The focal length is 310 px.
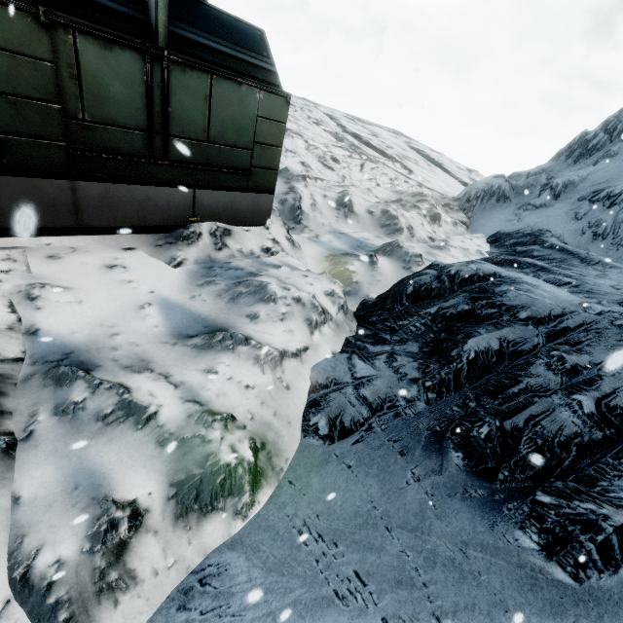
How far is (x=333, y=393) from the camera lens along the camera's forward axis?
3.99 meters

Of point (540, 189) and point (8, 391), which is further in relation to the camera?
point (540, 189)

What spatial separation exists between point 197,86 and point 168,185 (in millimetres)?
1580

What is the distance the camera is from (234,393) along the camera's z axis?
11.2 feet

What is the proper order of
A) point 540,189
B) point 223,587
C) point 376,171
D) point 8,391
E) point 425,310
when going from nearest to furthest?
1. point 223,587
2. point 8,391
3. point 425,310
4. point 540,189
5. point 376,171

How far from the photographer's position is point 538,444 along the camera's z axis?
10.7 ft

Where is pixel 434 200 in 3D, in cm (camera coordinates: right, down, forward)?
(616, -558, 1559)

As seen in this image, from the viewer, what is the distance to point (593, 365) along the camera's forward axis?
3.95m

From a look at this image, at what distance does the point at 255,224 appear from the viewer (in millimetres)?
6918

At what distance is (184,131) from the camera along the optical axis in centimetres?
507

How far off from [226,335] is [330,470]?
1.91 metres

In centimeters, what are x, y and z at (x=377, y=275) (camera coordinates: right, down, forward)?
(149, -81, 708)

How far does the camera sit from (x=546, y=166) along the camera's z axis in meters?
18.7

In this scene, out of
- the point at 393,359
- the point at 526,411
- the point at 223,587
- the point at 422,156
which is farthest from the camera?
the point at 422,156

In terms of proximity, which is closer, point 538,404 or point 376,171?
point 538,404

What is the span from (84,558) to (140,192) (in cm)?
486

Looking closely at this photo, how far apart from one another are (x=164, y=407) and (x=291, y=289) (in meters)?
2.47

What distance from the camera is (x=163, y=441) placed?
2783mm

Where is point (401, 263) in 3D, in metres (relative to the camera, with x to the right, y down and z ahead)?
(2.21, -1.18, 7.63)

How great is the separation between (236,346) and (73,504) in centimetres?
194

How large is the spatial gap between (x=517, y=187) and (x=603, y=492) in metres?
17.8

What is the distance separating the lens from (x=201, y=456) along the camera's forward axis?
2.69 meters

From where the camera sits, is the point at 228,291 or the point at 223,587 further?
the point at 228,291
